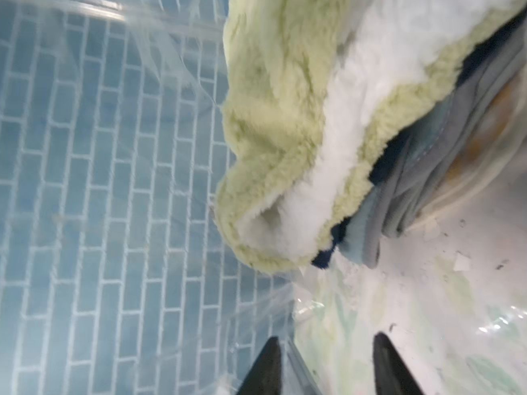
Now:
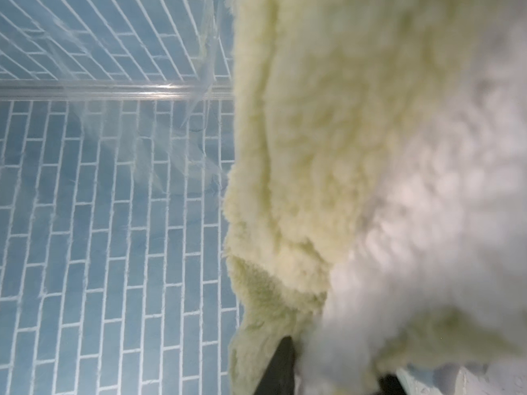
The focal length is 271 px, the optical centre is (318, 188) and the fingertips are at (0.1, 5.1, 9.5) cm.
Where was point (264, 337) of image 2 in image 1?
[256, 162]
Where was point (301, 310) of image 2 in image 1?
[288, 151]
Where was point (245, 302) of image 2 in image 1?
[243, 148]
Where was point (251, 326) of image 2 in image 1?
[245, 157]
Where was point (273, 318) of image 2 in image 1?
[266, 151]
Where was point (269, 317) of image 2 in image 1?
[263, 151]
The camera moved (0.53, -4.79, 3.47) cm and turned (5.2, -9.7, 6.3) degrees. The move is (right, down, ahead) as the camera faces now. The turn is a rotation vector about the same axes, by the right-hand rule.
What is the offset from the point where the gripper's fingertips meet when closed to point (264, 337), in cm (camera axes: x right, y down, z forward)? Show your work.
In image 1: (256, 162)
Lens distortion: small, but non-square pixels can throw off triangulation
Depth by eye ≈ 9.7 cm
Right of the camera ≈ -1.9 cm
Down from the camera ≈ 5.0 cm
Offset = (right, down, depth) - fingertips = (-1.9, 5.0, 9.7) - (0.1, 5.1, 9.5) = (-2.0, -0.1, 0.2) cm
Between the fingers? yes
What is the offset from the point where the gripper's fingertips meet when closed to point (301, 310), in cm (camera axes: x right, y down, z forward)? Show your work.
In image 1: (288, 151)
Lens distortion: small, but non-square pixels can throw off triangulation
Depth by eye ≈ 9.2 cm
Right of the camera ≈ -0.6 cm
Down from the camera ≈ 3.8 cm
Offset = (right, down, depth) - fingertips = (-0.6, 3.8, 9.2) - (0.1, 5.1, 9.5) = (-0.7, -1.3, -0.3) cm
Between the fingers? maybe
